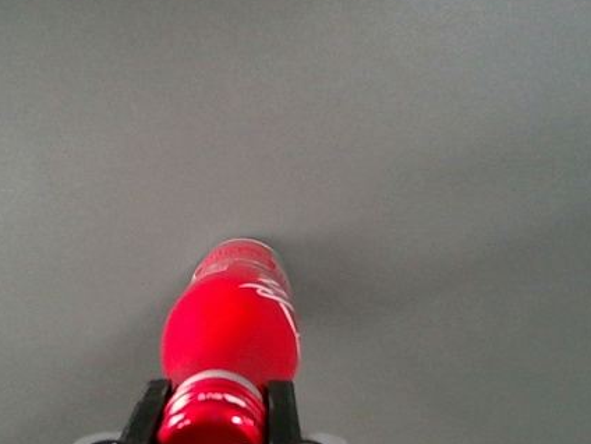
Is it the case that the spot at pixel [432, 245] lies farther from the camera than the coke bottle near [227, 335]? Write 1 for yes and 0 for no.
1
How far from the camera would you say the spot at pixel [206, 11] is?
293 mm
I'd like the distance from the camera to the spot at pixel [453, 193].
320 mm
How far does the camera sit from the spot at pixel [130, 374]?
304 mm
Of the spot at pixel [292, 249] and the spot at pixel [204, 310], which sits deeper in the scene?
the spot at pixel [292, 249]
